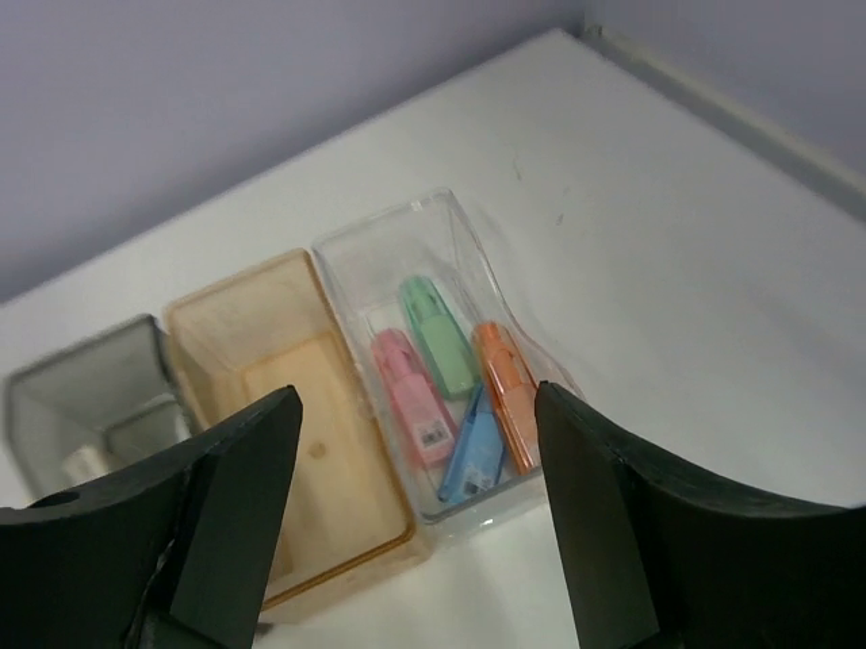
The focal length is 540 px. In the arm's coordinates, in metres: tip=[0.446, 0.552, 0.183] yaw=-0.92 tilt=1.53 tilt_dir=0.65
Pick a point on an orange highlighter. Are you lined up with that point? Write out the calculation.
Orange highlighter: pixel (504, 392)
Spot straight below the gripper: (457, 531)
Offset right in the image ≈ 0.026 m
Offset up in the image ≈ 0.056 m
Image right, in the arm's axes = (cos(yaw), sin(yaw)) = (cos(-0.92), sin(-0.92)) = (0.606, -0.796)
Image up, in the arm's axes = (-sin(yaw), cos(yaw)) = (0.796, 0.606)
Move = offset right × image right + offset up × image up = 0.026 × (0.606, -0.796) + 0.056 × (0.796, 0.606) = (0.060, 0.013) m
Target = tip + move = (0.446, 0.552) + (0.060, 0.013) = (0.506, 0.565) m
Length of the move = √(0.060² + 0.013²) = 0.061 m
Lined up (within 0.02 m)? 0.061 ≥ 0.02, so no
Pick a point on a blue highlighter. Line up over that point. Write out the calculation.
Blue highlighter: pixel (474, 453)
Spot straight below the gripper: (457, 531)
Offset right in the image ≈ 0.009 m
Offset up in the image ≈ 0.031 m
Image right, in the arm's axes = (cos(yaw), sin(yaw)) = (cos(-0.92), sin(-0.92)) = (0.606, -0.796)
Image up, in the arm's axes = (-sin(yaw), cos(yaw)) = (0.796, 0.606)
Move = offset right × image right + offset up × image up = 0.009 × (0.606, -0.796) + 0.031 × (0.796, 0.606) = (0.030, 0.012) m
Target = tip + move = (0.446, 0.552) + (0.030, 0.012) = (0.476, 0.564) m
Length of the move = √(0.030² + 0.012²) = 0.032 m
Lined up already (within 0.02 m)? 0.032 ≥ 0.02, so no
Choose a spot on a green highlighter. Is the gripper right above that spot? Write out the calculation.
Green highlighter: pixel (436, 335)
Spot straight below the gripper: (457, 531)
Offset right in the image ≈ -0.008 m
Offset up in the image ≈ 0.104 m
Image right, in the arm's axes = (cos(yaw), sin(yaw)) = (cos(-0.92), sin(-0.92)) = (0.606, -0.796)
Image up, in the arm's axes = (-sin(yaw), cos(yaw)) = (0.796, 0.606)
Move = offset right × image right + offset up × image up = -0.008 × (0.606, -0.796) + 0.104 × (0.796, 0.606) = (0.078, 0.069) m
Target = tip + move = (0.446, 0.552) + (0.078, 0.069) = (0.524, 0.621) m
Length of the move = √(0.078² + 0.069²) = 0.104 m
Lined up (within 0.02 m)? 0.104 ≥ 0.02, so no
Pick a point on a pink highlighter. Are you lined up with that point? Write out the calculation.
Pink highlighter: pixel (410, 396)
Spot straight below the gripper: (457, 531)
Offset right in the image ≈ -0.022 m
Offset up in the image ≈ 0.067 m
Image right, in the arm's axes = (cos(yaw), sin(yaw)) = (cos(-0.92), sin(-0.92)) = (0.606, -0.796)
Image up, in the arm's axes = (-sin(yaw), cos(yaw)) = (0.796, 0.606)
Move = offset right × image right + offset up × image up = -0.022 × (0.606, -0.796) + 0.067 × (0.796, 0.606) = (0.040, 0.058) m
Target = tip + move = (0.446, 0.552) + (0.040, 0.058) = (0.486, 0.610) m
Length of the move = √(0.040² + 0.058²) = 0.070 m
Lined up (within 0.02 m)? 0.070 ≥ 0.02, so no
